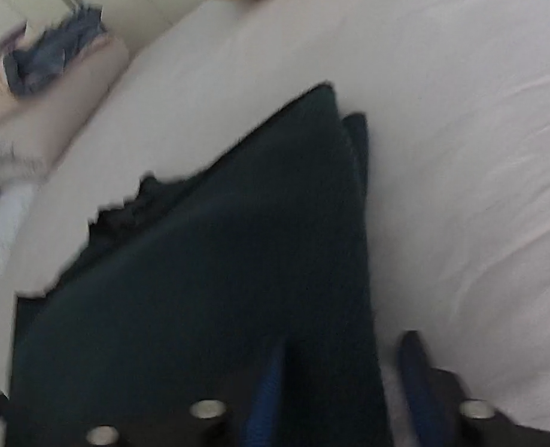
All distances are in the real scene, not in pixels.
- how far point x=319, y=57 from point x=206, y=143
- 0.127 m
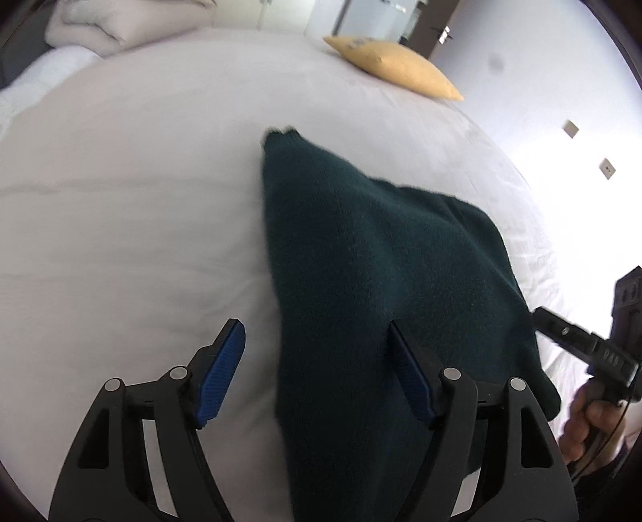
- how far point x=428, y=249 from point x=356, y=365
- 0.095 m
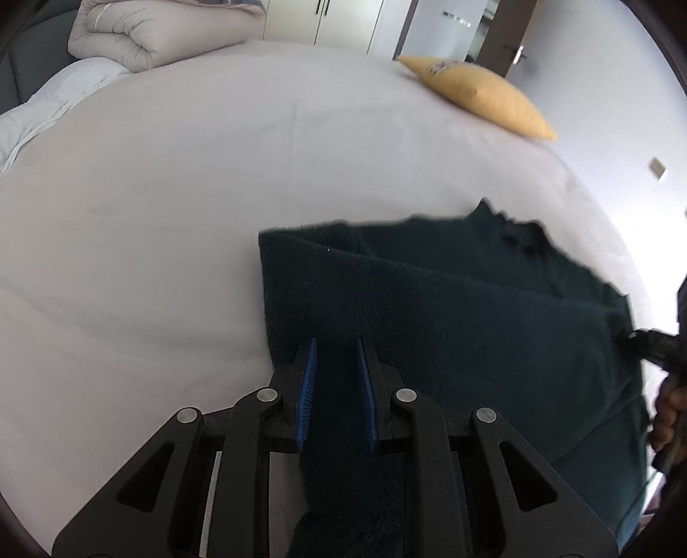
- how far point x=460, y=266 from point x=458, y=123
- 0.437 m
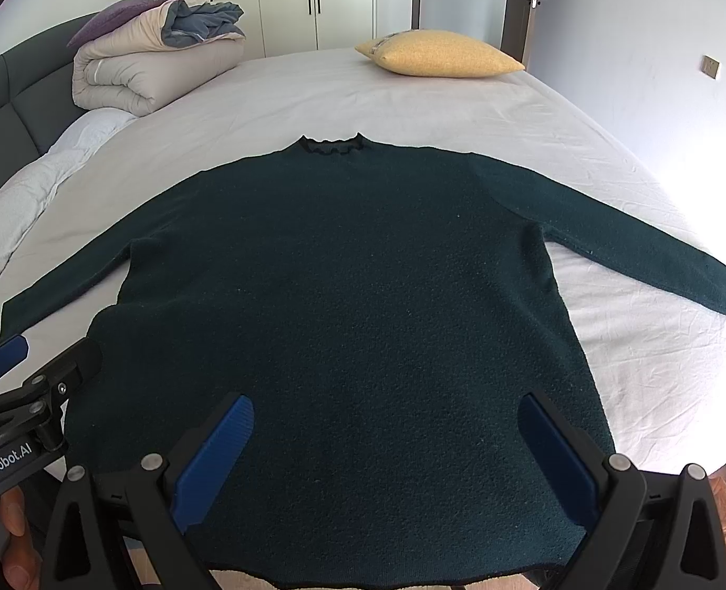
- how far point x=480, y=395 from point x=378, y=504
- 0.108 m
